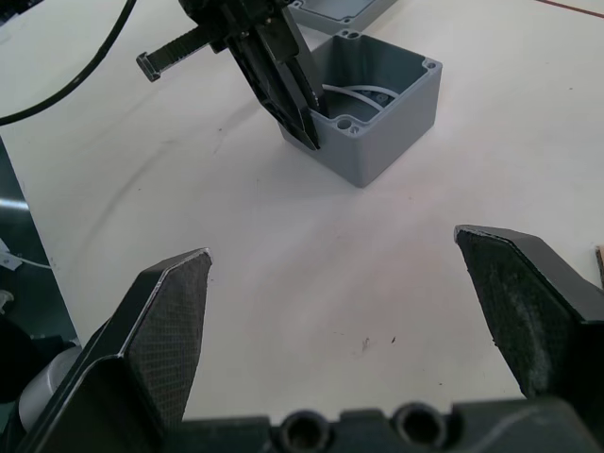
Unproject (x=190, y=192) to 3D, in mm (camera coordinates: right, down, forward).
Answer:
(-74, -20, 243)

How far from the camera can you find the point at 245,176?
24.0cm

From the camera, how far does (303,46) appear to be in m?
0.181

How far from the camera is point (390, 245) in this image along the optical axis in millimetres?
193

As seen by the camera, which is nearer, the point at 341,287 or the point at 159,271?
the point at 159,271

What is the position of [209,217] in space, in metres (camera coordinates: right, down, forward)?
(-0.058, -0.004, 0.229)

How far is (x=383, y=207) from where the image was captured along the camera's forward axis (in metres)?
0.207

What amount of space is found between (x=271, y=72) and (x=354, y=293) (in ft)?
0.388

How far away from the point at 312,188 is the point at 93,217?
152 millimetres

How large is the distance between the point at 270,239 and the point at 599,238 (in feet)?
0.541

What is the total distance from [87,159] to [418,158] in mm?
244

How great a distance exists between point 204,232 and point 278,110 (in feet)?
0.278

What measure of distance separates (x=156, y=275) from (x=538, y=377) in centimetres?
7.9

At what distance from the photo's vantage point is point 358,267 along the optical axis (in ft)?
0.627

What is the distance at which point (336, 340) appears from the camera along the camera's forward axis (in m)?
0.175

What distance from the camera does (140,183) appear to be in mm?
258

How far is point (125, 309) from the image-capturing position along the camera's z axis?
0.069 metres

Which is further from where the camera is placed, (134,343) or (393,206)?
(393,206)

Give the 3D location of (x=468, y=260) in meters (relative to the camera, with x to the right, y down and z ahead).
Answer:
(0.046, 0.010, 0.100)

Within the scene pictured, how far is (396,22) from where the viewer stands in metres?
0.296
